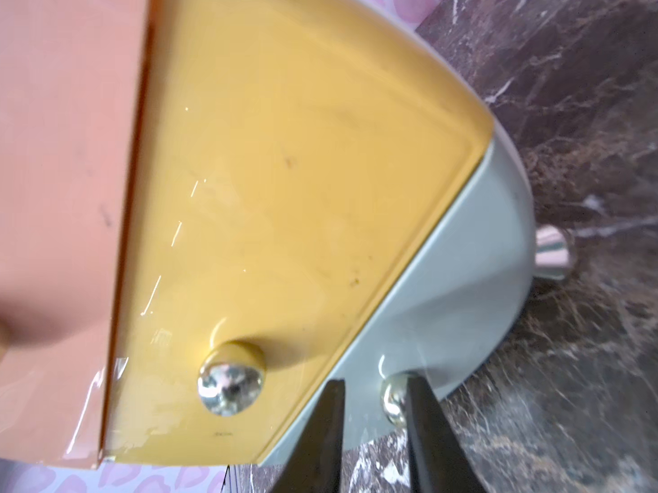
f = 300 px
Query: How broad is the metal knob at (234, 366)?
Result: About 2.2 cm
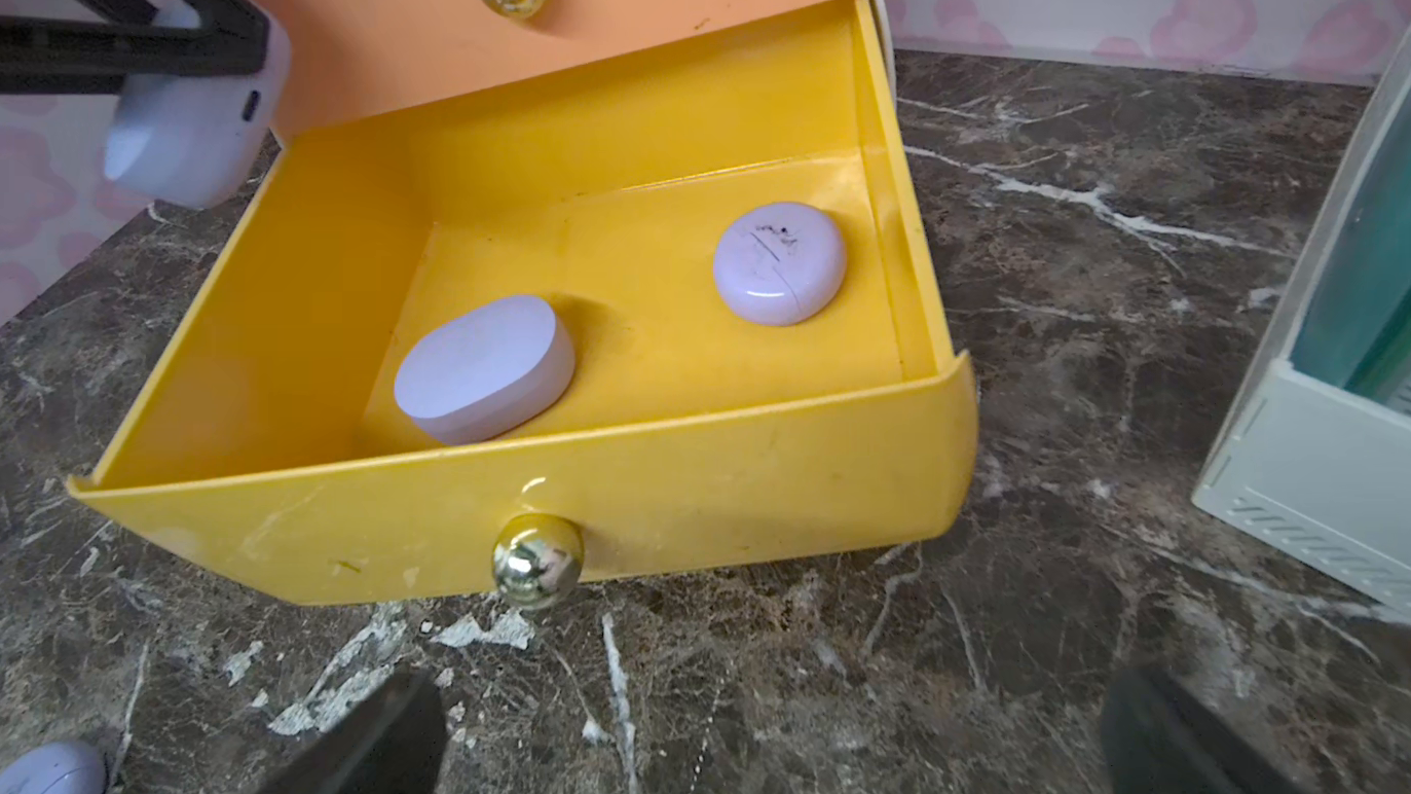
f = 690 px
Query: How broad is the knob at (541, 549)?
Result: About 2.1 cm
